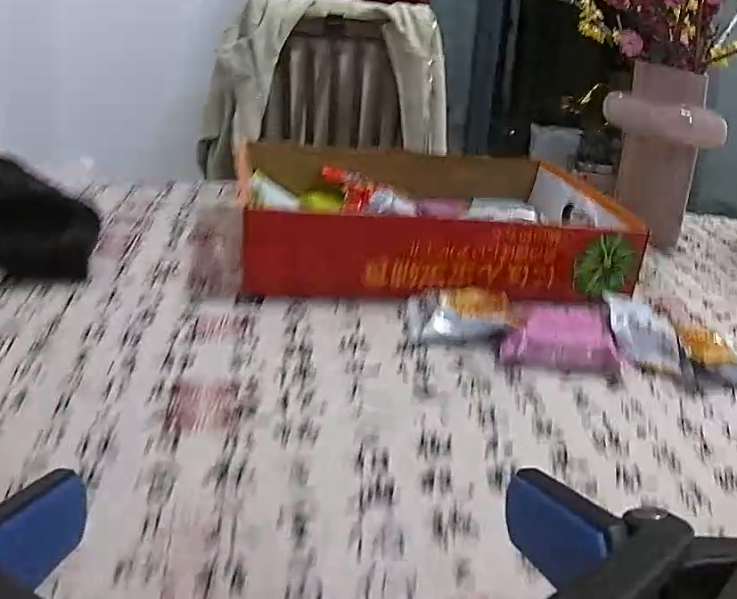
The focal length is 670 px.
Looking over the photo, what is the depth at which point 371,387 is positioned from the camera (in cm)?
38.4

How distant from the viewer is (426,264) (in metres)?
0.484

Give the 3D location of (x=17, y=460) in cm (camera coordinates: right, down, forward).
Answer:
(-16.8, 7.8, 28.3)

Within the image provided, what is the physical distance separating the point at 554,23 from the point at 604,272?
3.552 meters

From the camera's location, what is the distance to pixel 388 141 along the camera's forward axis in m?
1.482

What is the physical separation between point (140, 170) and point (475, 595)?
1879 millimetres

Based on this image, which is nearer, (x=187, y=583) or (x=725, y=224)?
(x=187, y=583)

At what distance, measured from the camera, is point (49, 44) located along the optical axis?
1.592 m

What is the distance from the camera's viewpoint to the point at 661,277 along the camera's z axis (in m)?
0.617

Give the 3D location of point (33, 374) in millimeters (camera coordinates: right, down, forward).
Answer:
(-194, 44, 352)

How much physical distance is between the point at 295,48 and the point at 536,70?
2.683 meters

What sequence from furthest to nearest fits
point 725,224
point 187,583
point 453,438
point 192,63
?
point 192,63 → point 725,224 → point 453,438 → point 187,583

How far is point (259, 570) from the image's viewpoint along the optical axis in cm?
24.9

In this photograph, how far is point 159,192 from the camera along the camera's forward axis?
2.247 ft

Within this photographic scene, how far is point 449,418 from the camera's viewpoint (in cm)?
36.5

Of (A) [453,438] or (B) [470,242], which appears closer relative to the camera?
(A) [453,438]

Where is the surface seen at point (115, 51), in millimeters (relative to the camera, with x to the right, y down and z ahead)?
(-721, -729, 1744)

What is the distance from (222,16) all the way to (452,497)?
185.1cm

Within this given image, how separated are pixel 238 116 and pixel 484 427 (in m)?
1.186

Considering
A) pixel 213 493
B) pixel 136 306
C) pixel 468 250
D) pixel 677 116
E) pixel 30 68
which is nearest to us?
pixel 213 493

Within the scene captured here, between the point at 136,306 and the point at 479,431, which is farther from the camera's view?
the point at 136,306

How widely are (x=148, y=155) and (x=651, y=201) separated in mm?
1582

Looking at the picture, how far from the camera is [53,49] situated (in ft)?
5.299
